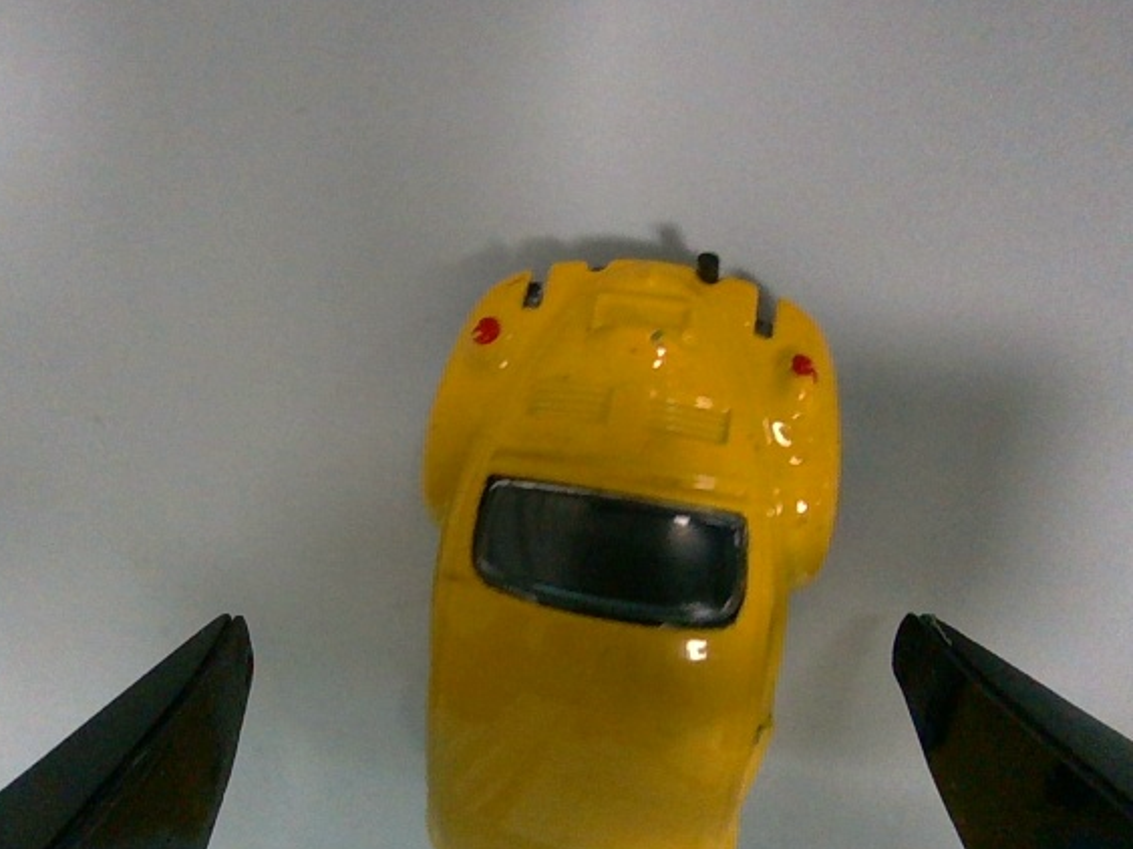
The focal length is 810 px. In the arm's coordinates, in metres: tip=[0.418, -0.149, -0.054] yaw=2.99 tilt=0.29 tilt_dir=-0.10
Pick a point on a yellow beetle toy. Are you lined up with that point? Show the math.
Yellow beetle toy: at (620, 602)
Going straight down, the gripper lands at: (558, 621)
Error right in the image: about 0.008 m
Error up in the image: about 0.019 m
Image right, in the arm's axes = (cos(yaw), sin(yaw)) = (cos(2.99), sin(2.99)) = (-0.989, 0.151)
Image up, in the arm's axes = (-sin(yaw), cos(yaw)) = (-0.151, -0.989)
Move = error right * image right + error up * image up = 0.008 * (-0.989, 0.151) + 0.019 * (-0.151, -0.989) = (-0.011, -0.018) m
New position = tip + move = (0.418, -0.149) + (-0.011, -0.018) = (0.407, -0.167) m
Distance to move = sqrt((-0.011)^2 + (-0.018)^2) = 0.021 m
Lined up (within 0.02 m)? 0.021 >= 0.02, so no
